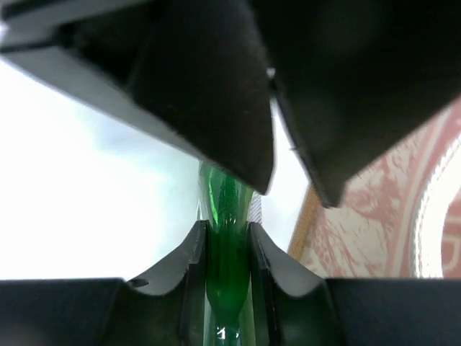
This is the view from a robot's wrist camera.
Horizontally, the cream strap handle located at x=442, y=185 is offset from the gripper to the right.
